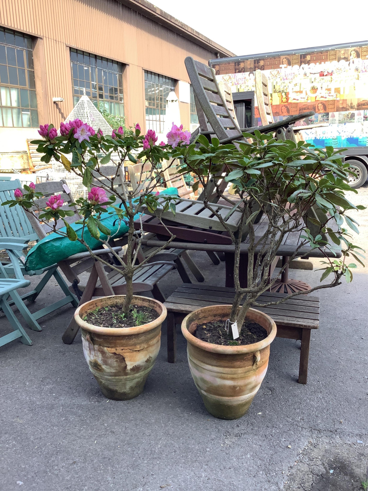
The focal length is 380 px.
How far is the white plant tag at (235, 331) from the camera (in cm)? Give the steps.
Opposite edges: (233, 323), (236, 338)
Real span ≈ 8.7 cm
Span in pixels = √((236 − 233)² + (338 − 323)²) = 15 px
Distance from the camera = focal length × real span ÷ span in pixels = 380 × 8.7 ÷ 15 = 220.4 cm
